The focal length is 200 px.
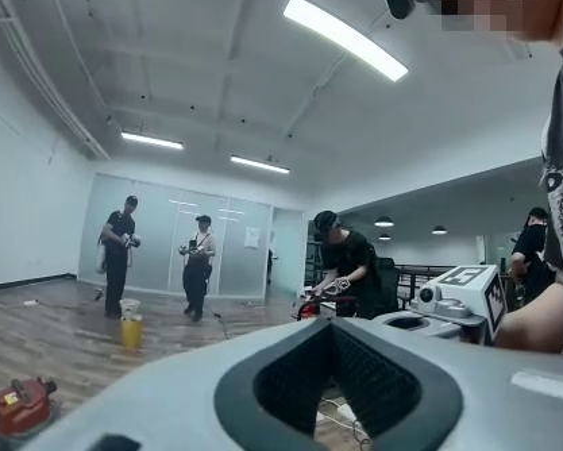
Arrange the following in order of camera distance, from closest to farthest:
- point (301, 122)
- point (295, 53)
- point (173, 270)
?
point (295, 53) → point (301, 122) → point (173, 270)

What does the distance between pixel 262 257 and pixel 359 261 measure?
10.846 feet

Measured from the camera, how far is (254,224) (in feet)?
15.382

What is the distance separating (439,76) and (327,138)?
2.088m

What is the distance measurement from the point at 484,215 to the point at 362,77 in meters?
3.091

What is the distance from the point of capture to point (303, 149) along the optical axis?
3890 mm

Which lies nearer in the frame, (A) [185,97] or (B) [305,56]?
(B) [305,56]

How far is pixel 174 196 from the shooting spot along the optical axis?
434.0cm

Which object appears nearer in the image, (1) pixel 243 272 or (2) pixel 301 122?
(2) pixel 301 122

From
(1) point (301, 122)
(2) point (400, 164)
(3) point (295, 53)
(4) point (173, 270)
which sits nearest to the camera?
(3) point (295, 53)

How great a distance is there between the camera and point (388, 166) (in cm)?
283.0

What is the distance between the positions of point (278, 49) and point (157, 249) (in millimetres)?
4227

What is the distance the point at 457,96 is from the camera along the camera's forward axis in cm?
172.6

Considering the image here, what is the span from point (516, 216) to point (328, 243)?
134.13 inches

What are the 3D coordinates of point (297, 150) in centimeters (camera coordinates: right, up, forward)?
(29.4, 151.0, 397.3)

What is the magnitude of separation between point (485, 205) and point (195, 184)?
5.792 metres

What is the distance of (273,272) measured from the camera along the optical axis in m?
4.748

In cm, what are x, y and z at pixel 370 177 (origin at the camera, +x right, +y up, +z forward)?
(148.5, 82.3, 317.2)

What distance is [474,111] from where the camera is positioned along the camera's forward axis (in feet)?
5.088

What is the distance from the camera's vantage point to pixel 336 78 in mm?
2260

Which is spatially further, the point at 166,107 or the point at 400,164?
the point at 166,107

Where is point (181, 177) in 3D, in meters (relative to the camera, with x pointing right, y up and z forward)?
(-2.211, 1.027, 4.377)

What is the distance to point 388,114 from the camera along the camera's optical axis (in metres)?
2.530
